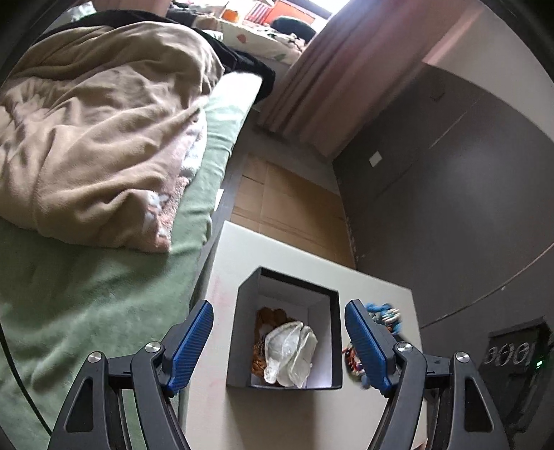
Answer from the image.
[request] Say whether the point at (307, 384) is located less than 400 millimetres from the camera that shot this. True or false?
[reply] true
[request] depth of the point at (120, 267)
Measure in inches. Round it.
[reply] About 7 inches from the camera.
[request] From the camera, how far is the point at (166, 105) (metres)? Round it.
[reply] 0.30 metres or so.
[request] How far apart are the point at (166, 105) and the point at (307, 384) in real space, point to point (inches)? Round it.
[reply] Around 18 inches.
